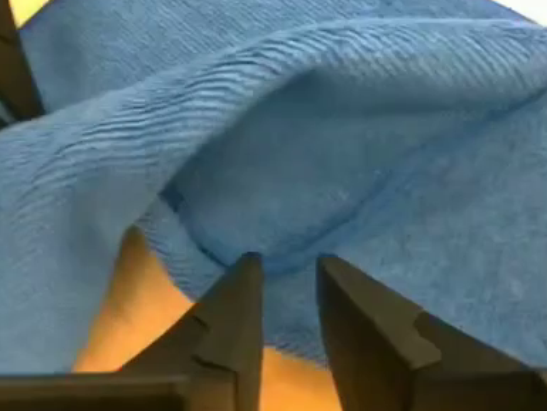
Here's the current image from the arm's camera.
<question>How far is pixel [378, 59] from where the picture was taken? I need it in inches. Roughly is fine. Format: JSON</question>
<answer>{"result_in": 4}</answer>
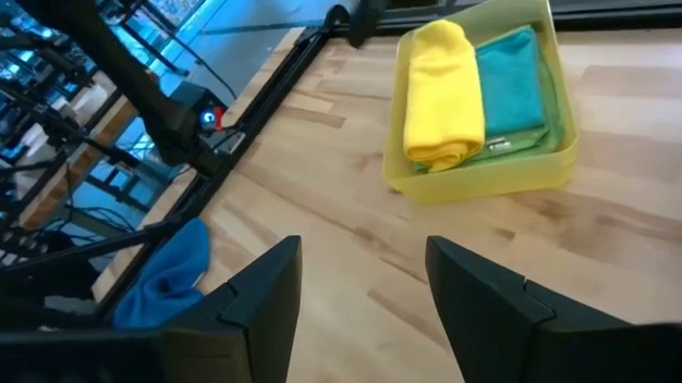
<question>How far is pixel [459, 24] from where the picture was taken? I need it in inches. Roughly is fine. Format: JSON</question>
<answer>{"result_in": 19}</answer>
